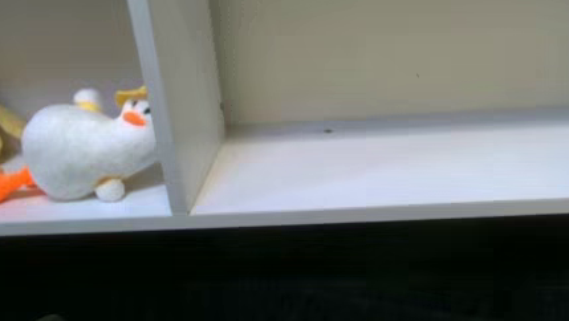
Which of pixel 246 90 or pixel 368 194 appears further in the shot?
pixel 246 90

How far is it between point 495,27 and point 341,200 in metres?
0.255

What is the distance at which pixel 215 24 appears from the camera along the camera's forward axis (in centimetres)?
44.0

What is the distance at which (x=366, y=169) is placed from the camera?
364 millimetres

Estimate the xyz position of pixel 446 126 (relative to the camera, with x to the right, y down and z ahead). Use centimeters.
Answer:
(16.0, -3.3, 43.6)

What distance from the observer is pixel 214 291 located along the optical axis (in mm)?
370

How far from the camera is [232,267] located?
398 mm

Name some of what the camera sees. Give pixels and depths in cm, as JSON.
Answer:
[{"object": "white duck plush", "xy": [90, 150], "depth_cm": 32.7}]

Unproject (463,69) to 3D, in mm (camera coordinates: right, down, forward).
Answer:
(181, -91, 449)

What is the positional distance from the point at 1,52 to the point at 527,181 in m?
0.498

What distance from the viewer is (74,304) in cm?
36.7

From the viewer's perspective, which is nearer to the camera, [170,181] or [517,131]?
[170,181]

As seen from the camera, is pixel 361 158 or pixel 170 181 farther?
pixel 361 158

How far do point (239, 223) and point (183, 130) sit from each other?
0.080m

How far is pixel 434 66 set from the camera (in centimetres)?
44.9

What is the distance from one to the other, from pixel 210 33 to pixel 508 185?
0.973 ft

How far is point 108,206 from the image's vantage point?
0.335 metres

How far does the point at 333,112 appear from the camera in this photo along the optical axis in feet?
1.547
